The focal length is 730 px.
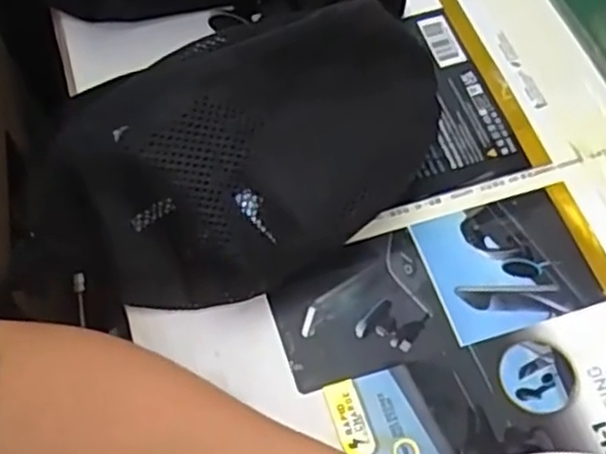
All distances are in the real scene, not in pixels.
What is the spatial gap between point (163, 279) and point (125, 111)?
0.326 ft

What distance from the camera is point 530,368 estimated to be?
40.7 cm

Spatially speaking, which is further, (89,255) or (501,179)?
(501,179)

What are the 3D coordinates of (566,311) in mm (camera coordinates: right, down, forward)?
(148, 48, 422)

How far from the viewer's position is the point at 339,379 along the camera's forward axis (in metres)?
0.401

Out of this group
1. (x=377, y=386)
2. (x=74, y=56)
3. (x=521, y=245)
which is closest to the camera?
(x=377, y=386)

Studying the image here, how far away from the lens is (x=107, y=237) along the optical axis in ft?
1.332

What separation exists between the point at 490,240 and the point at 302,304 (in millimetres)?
120

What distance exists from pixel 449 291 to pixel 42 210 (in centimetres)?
23.5

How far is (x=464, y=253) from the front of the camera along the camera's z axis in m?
0.440

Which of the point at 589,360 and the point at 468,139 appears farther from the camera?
the point at 468,139

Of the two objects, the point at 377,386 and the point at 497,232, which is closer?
the point at 377,386

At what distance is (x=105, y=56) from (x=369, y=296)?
11.35 inches

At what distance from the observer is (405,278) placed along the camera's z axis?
0.431 metres

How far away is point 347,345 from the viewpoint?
41.2 centimetres

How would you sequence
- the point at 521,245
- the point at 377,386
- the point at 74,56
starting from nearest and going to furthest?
1. the point at 377,386
2. the point at 521,245
3. the point at 74,56

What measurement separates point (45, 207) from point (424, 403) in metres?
0.233

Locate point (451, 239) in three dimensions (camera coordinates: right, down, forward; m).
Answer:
(0.089, 0.007, 0.444)

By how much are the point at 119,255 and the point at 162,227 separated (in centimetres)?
3.1

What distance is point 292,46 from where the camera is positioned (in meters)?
0.390

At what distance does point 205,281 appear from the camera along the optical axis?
16.45 inches

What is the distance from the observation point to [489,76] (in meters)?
0.497

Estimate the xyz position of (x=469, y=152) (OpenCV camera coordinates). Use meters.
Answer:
(0.105, -0.047, 0.472)
